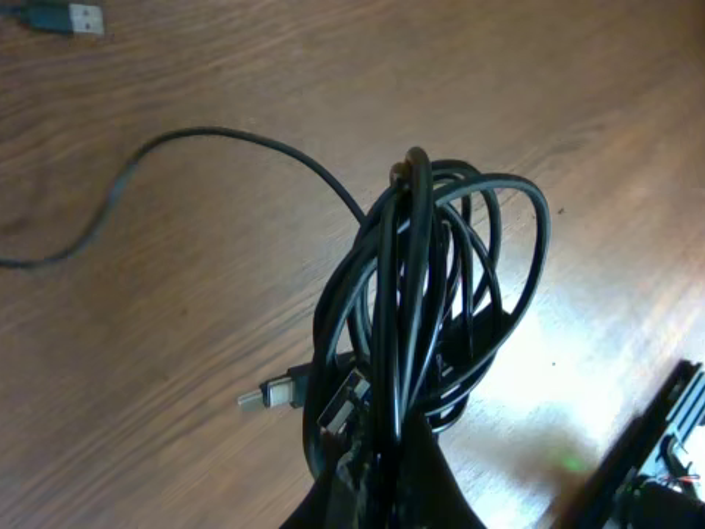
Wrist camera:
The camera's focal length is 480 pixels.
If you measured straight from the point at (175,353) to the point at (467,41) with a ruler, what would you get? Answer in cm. 32
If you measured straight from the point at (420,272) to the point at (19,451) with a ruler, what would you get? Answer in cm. 25
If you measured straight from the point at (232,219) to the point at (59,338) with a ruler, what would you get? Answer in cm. 11
